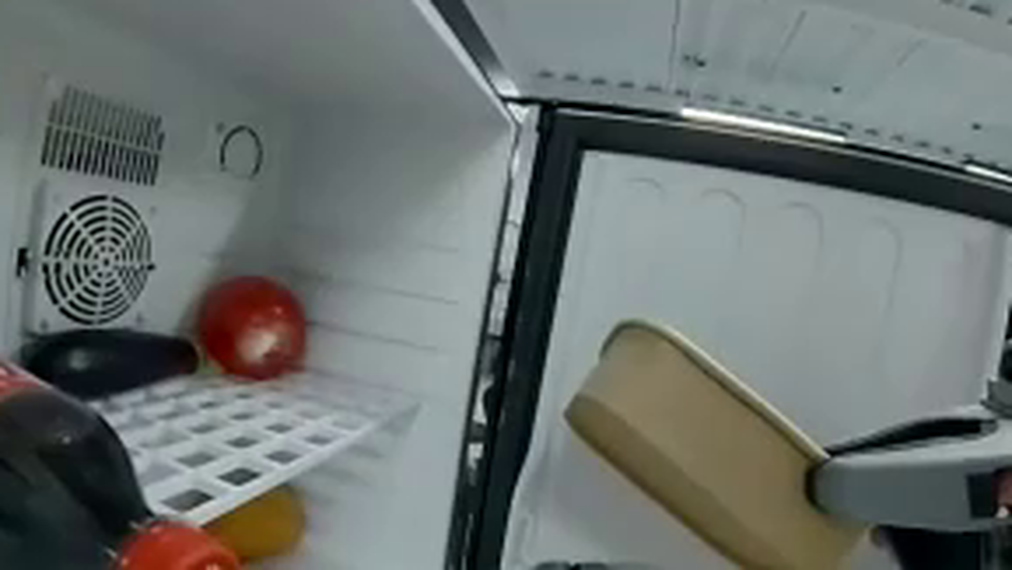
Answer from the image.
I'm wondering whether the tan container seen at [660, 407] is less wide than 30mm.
no

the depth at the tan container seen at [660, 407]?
226mm

